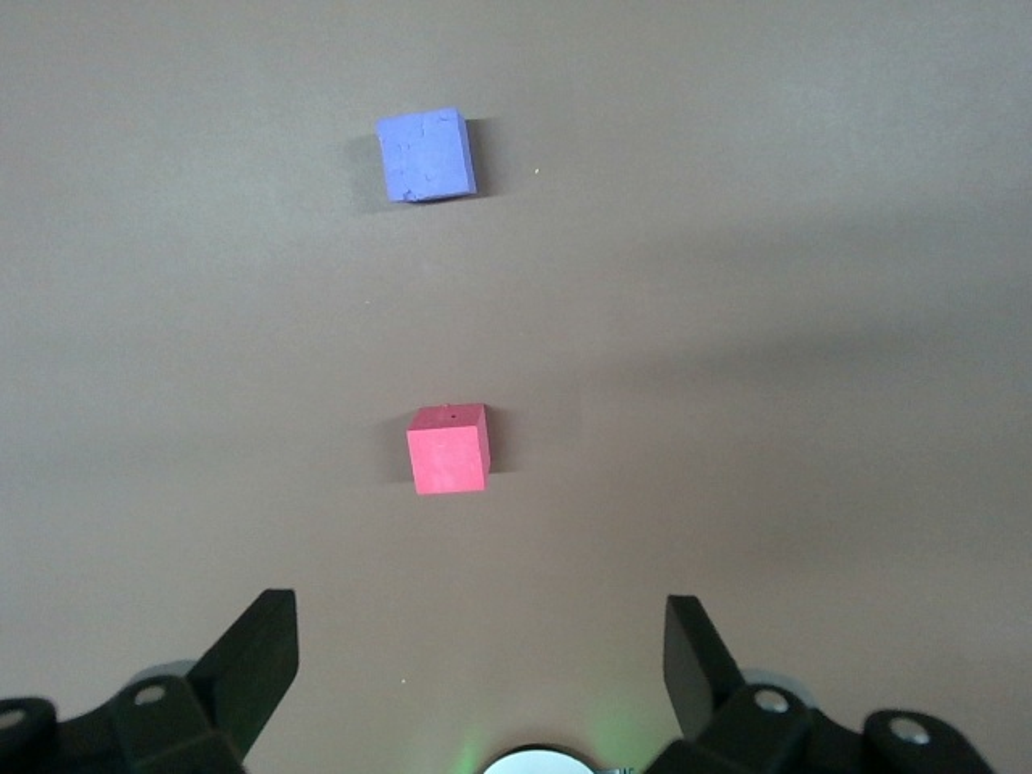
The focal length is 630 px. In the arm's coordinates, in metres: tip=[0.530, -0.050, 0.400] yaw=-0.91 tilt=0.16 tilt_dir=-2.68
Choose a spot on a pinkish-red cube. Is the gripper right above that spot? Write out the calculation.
Pinkish-red cube: at (449, 452)
Going straight down, the gripper lands at: (523, 350)
Offset right in the image ≈ -0.063 m
Offset up in the image ≈ -0.076 m
Image right, in the arm's axes = (cos(yaw), sin(yaw)) = (cos(-0.91), sin(-0.91)) = (0.614, -0.790)
Image up, in the arm's axes = (-sin(yaw), cos(yaw)) = (0.790, 0.614)
Move = offset right * image right + offset up * image up = -0.063 * (0.614, -0.790) + (-0.076) * (0.790, 0.614) = (-0.099, 0.003) m
Goal = tip + move = (0.530, -0.050) + (-0.099, 0.003) = (0.431, -0.047) m
Distance to move = sqrt((-0.099)^2 + 0.003^2) = 0.099 m
Lined up (within 0.02 m)? 0.099 >= 0.02, so no
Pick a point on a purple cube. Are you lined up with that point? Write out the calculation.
Purple cube: at (428, 165)
Going straight down, the gripper lands at: (523, 350)
Offset right in the image ≈ -0.067 m
Offset up in the image ≈ 0.152 m
Image right, in the arm's axes = (cos(yaw), sin(yaw)) = (cos(-0.91), sin(-0.91)) = (0.614, -0.790)
Image up, in the arm's axes = (-sin(yaw), cos(yaw)) = (0.790, 0.614)
Move = offset right * image right + offset up * image up = -0.067 * (0.614, -0.790) + 0.152 * (0.790, 0.614) = (0.079, 0.146) m
Goal = tip + move = (0.530, -0.050) + (0.079, 0.146) = (0.609, 0.096) m
Distance to move = sqrt(0.079^2 + 0.146^2) = 0.166 m
Lined up (within 0.02 m)? 0.166 >= 0.02, so no
